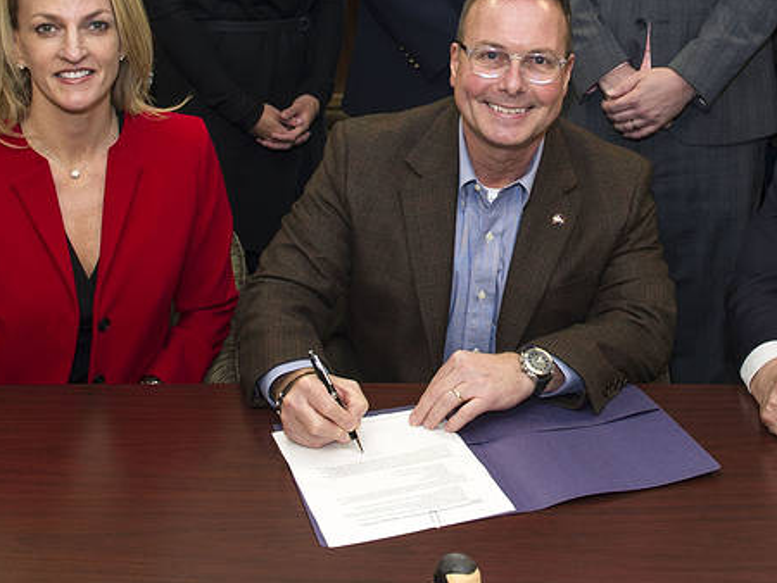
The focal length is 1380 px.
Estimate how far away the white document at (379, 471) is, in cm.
170.1
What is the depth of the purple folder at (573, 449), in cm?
179.8
